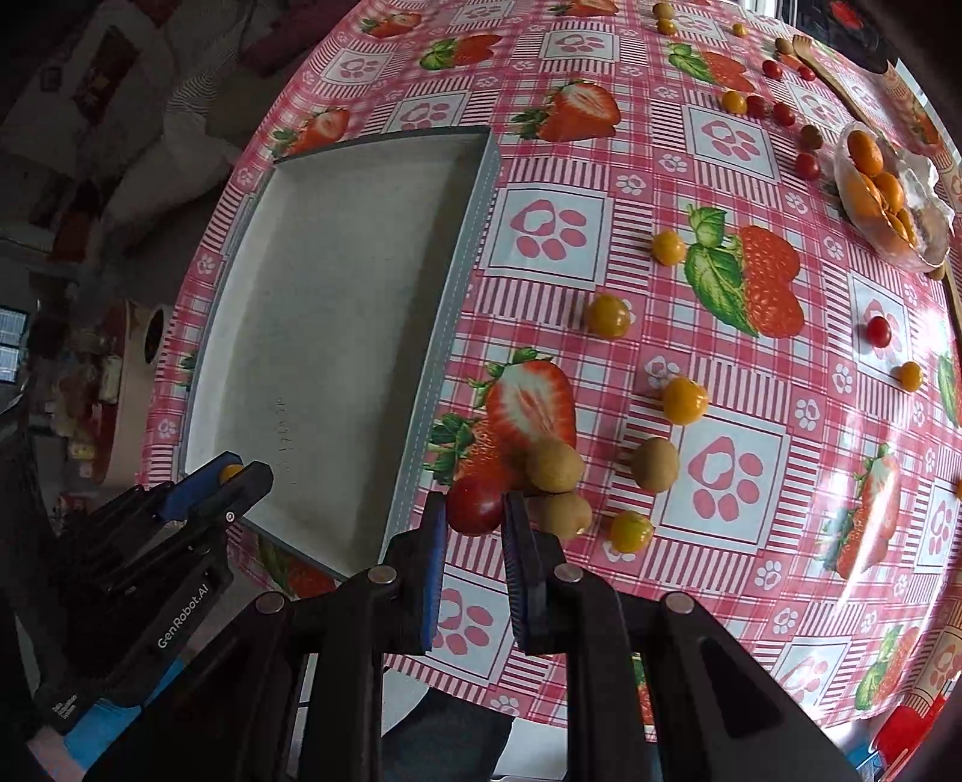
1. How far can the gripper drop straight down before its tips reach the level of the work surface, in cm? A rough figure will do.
I'd estimate 7 cm.
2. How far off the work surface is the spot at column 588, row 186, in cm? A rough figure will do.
Its height is 0 cm.
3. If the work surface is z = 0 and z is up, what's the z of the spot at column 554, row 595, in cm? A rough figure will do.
Its height is 11 cm.
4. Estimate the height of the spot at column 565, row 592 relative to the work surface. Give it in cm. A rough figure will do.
It's 12 cm up.
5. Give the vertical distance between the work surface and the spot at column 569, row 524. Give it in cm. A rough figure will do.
Its height is 2 cm.
